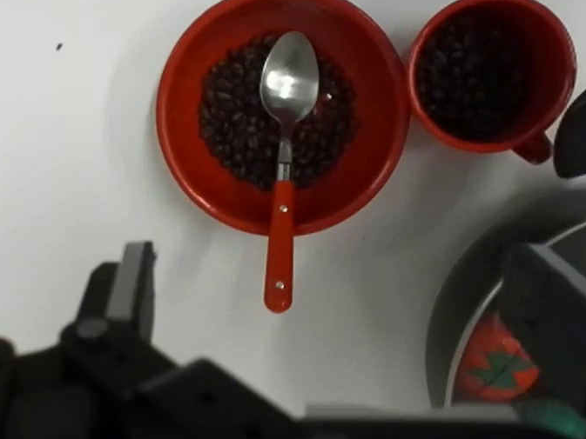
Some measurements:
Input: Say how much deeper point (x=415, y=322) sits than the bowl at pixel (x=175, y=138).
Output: 7.5 cm.
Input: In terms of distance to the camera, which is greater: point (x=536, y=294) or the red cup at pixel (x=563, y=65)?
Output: The red cup at pixel (x=563, y=65).
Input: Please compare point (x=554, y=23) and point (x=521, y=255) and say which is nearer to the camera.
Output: Point (x=521, y=255).
